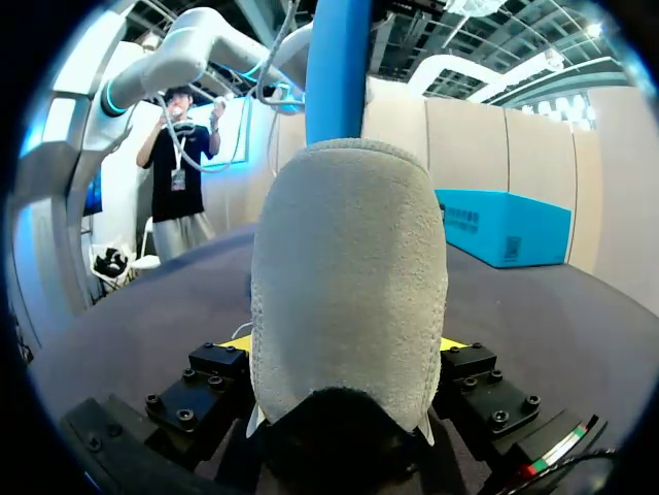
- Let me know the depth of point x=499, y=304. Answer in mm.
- I'd say 209 mm.
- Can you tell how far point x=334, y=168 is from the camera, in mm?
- Point x=334, y=168 sits about 62 mm away.
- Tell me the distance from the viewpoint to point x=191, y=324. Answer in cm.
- I'd say 16.5 cm.
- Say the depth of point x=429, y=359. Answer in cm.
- Estimated at 6.1 cm.
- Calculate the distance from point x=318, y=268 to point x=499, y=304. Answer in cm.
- 25.3 cm or so.
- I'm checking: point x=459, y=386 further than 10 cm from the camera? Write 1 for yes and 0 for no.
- 0
